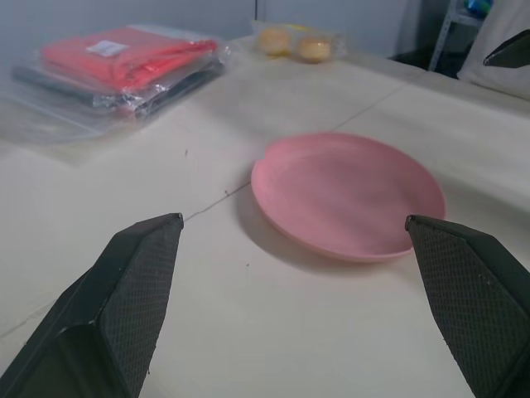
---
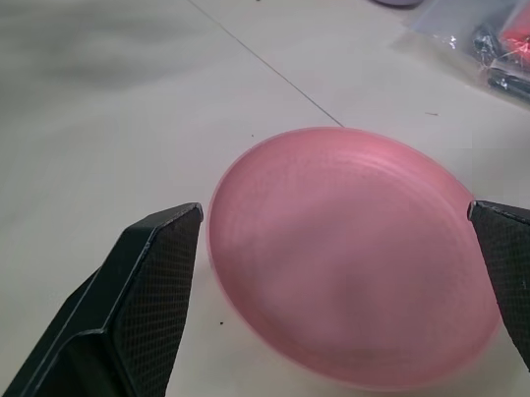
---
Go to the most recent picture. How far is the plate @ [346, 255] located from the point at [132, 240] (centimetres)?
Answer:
Roughly 20.5 centimeters.
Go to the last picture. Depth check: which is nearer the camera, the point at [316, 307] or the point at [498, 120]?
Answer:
The closer one is the point at [316, 307].
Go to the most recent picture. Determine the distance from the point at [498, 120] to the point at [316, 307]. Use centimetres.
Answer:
Around 30.6 centimeters.
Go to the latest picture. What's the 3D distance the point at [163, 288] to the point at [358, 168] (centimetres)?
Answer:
25.7 centimeters or so.
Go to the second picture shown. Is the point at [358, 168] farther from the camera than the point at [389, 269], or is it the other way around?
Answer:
The more distant is the point at [358, 168].
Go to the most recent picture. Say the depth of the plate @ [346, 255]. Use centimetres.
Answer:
That's 26.1 centimeters.
